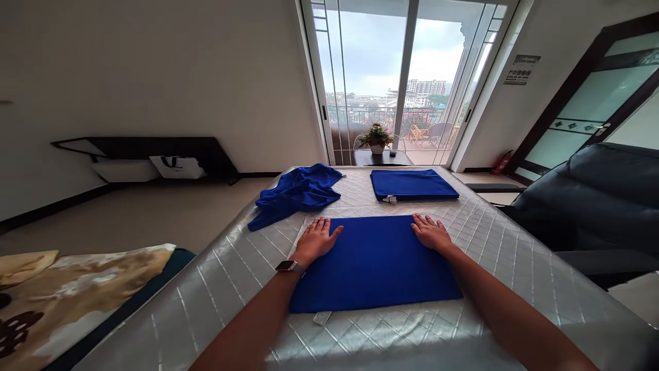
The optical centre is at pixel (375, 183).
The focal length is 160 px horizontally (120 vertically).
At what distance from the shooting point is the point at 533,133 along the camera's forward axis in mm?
2068

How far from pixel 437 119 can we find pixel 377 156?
4.187 meters

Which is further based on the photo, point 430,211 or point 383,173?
point 383,173

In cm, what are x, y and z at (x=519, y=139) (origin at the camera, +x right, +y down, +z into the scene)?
(189.5, -77.0, 214.8)

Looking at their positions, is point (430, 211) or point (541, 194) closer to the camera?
point (430, 211)

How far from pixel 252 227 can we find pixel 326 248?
0.853ft

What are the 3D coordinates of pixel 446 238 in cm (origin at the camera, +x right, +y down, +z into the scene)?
(19.1, 19.5, 43.9)

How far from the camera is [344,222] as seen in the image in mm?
515

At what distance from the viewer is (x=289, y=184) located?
0.704 meters

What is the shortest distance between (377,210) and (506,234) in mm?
412

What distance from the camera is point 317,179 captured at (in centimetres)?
75.7

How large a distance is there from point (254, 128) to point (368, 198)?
5.638ft

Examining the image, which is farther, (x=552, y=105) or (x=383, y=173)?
(x=552, y=105)

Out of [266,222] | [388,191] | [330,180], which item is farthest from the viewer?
[330,180]

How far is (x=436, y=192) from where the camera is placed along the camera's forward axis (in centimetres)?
67.8

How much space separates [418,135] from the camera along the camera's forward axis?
3544 millimetres

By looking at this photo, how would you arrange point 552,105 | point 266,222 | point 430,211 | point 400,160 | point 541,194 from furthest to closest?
1. point 552,105
2. point 400,160
3. point 541,194
4. point 430,211
5. point 266,222

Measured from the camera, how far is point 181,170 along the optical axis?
186.5 centimetres

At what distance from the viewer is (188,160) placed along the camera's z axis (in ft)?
5.995

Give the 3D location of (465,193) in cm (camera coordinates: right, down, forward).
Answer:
(39.4, 5.5, 71.5)

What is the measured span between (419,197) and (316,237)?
1.373ft

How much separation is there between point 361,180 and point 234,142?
5.768ft

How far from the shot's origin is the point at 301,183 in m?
0.694
